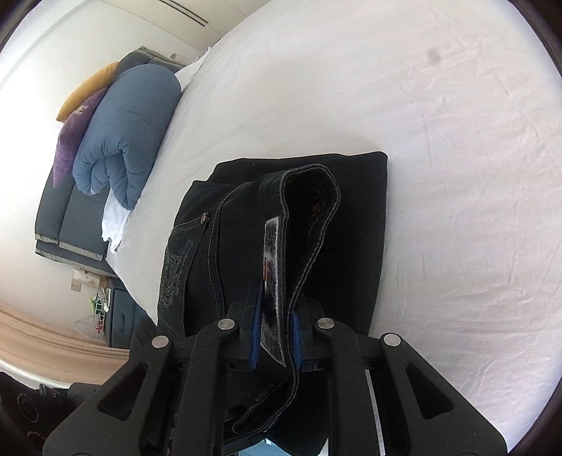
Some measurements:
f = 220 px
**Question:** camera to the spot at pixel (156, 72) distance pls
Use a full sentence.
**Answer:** The spot at pixel (156, 72) appears at a camera distance of 83.4 centimetres.

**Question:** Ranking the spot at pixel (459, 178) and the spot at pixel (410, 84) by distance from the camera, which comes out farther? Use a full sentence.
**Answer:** Between the spot at pixel (459, 178) and the spot at pixel (410, 84), the one lying at greater depth is the spot at pixel (410, 84).

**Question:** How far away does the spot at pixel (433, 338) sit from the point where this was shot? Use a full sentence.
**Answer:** The distance from the camera to the spot at pixel (433, 338) is 8.8 centimetres.

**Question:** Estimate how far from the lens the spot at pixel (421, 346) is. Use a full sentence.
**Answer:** Relative to the camera, the spot at pixel (421, 346) sits at a depth of 9.1 centimetres.

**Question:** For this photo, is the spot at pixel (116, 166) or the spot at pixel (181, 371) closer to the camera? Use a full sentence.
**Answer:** Looking at the spot at pixel (116, 166) and the spot at pixel (181, 371), what sits nearer the lens is the spot at pixel (181, 371).

